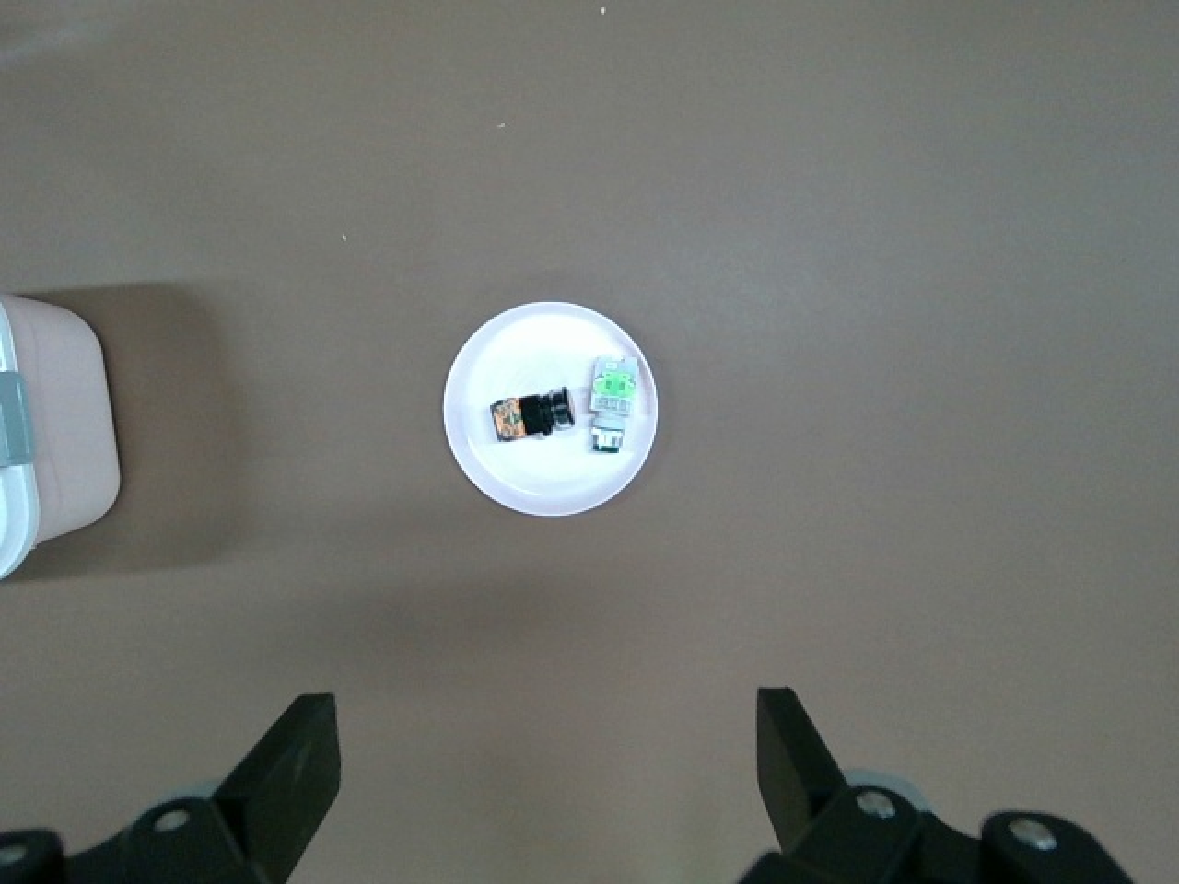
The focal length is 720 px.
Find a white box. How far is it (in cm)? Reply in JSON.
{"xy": [59, 459], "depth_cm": 54.7}
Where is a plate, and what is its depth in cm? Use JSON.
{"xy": [538, 348], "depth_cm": 62.1}
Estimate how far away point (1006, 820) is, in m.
0.100
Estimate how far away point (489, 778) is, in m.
0.662
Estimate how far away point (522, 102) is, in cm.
60.7
